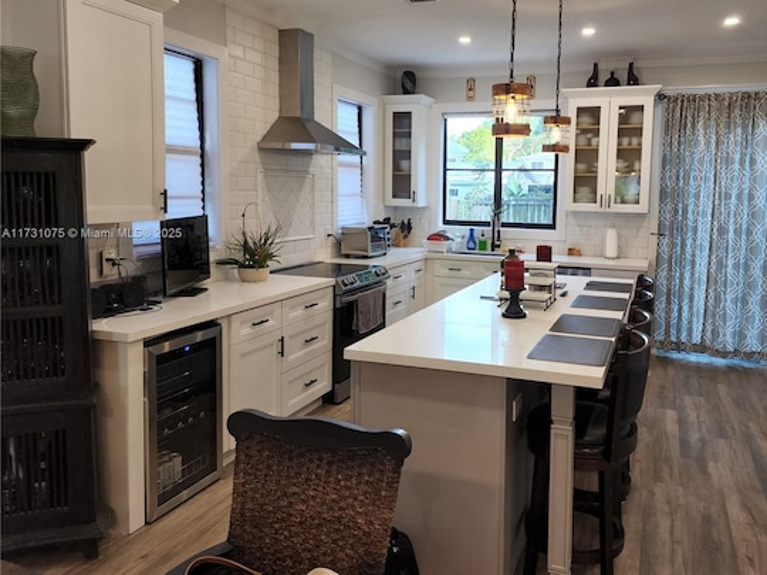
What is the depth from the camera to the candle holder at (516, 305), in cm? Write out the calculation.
Edges: (514, 290), (514, 319)
Real size across the view ≈ 14.6 cm
Apparent size = 319 − 290 = 29 px
Focal length ≈ 570 px
Distance from the camera = focal length × real size ÷ apparent size = 570 × 14.6 ÷ 29 = 287.0 cm
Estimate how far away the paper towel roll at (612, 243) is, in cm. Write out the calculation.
Edges: (612, 227), (612, 259)
Real size across the view ≈ 30.4 cm
Apparent size = 259 − 227 = 32 px
Distance from the camera = focal length × real size ÷ apparent size = 570 × 30.4 ÷ 32 = 541.5 cm
